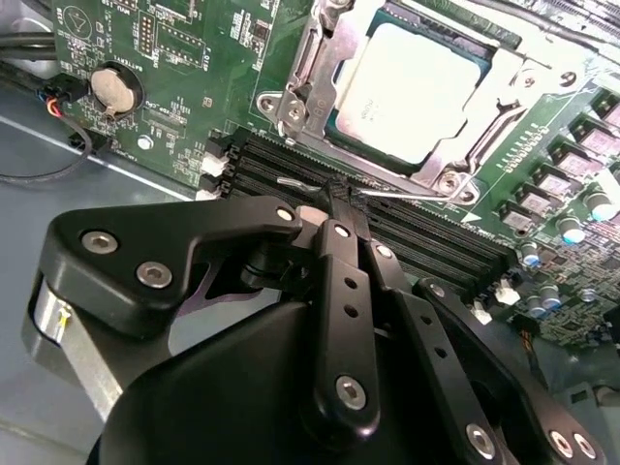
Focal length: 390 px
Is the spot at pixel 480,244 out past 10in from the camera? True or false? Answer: false
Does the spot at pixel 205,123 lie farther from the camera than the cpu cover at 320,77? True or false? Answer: true
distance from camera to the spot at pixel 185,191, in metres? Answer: 0.200
